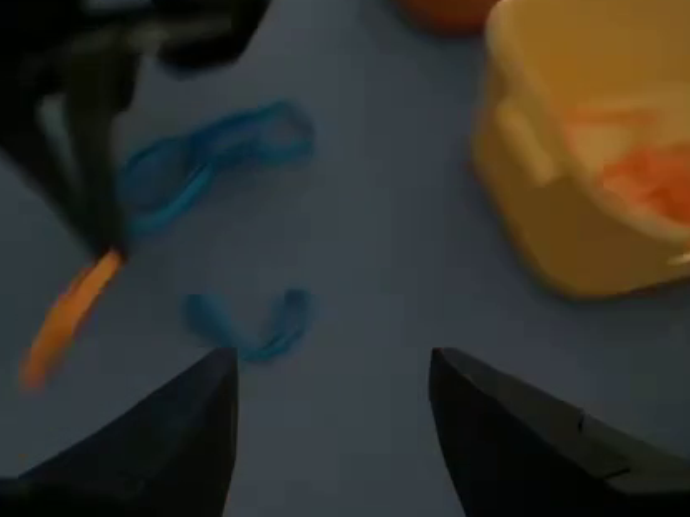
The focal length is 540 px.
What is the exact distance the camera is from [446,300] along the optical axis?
26.5 centimetres

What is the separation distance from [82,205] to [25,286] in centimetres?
8.8

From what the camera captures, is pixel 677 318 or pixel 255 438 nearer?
pixel 255 438

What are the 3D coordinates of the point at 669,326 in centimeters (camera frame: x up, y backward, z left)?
(-3.3, -27.1, -15.3)

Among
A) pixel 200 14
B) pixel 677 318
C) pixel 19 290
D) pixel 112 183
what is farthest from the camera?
pixel 677 318

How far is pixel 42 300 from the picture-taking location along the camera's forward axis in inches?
9.48

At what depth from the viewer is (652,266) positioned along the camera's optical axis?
23.2 cm

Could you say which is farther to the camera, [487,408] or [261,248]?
[261,248]

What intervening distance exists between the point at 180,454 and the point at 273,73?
304mm

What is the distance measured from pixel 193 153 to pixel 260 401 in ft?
0.466

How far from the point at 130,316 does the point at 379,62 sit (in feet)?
0.721

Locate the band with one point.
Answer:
(70, 328)

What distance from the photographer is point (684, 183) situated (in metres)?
0.308

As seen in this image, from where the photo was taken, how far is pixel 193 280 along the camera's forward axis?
0.839 feet

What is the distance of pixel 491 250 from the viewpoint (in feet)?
0.927

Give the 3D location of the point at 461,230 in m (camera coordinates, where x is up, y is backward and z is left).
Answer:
(0.014, -0.287, -0.059)

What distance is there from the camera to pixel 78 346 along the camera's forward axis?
0.232 m

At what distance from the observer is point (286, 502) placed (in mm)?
210
